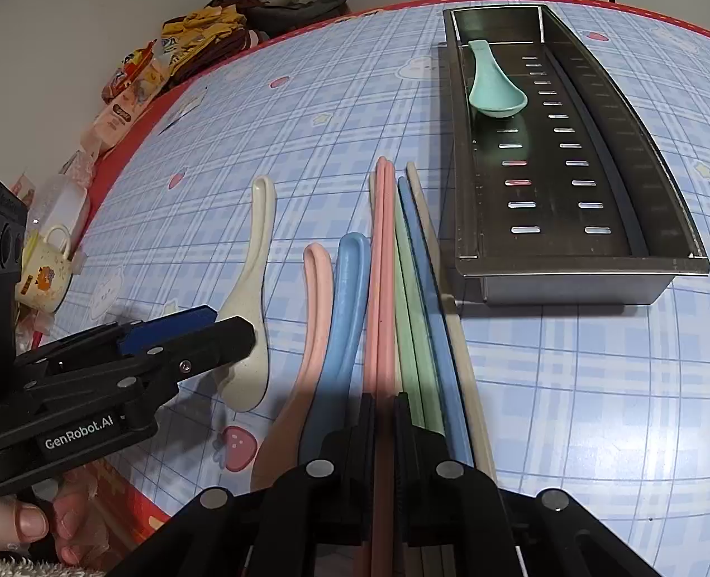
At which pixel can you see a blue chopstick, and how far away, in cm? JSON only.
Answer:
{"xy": [429, 290], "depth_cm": 14.8}

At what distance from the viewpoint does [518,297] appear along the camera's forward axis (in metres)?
0.126

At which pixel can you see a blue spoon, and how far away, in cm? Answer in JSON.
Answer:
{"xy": [346, 301], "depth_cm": 15.7}

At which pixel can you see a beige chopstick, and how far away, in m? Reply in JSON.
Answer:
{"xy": [460, 346], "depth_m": 0.131}

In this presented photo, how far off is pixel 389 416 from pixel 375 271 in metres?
0.066

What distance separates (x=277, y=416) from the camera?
5.70 inches

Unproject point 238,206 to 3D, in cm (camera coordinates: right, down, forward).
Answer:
(-8.8, -6.2, 24.2)

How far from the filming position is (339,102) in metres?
0.265

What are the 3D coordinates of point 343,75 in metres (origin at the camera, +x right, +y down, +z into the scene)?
(-0.015, -0.210, 0.292)

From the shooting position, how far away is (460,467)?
75mm

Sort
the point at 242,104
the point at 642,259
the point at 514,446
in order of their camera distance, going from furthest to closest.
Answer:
the point at 242,104, the point at 514,446, the point at 642,259

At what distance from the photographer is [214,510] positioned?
61 mm

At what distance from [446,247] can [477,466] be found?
99 mm

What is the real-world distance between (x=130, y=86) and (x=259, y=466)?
0.878 meters

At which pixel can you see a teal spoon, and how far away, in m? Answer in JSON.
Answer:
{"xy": [491, 89], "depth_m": 0.187}

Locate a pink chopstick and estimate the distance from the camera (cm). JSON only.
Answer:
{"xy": [386, 294], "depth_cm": 15.1}

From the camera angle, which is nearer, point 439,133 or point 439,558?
point 439,558

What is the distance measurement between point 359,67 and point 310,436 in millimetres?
322

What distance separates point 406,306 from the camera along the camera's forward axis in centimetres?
14.8

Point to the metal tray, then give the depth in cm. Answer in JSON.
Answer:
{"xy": [580, 273], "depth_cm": 9.2}

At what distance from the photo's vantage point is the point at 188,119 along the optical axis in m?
0.417

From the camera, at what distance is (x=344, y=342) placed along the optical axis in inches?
5.92
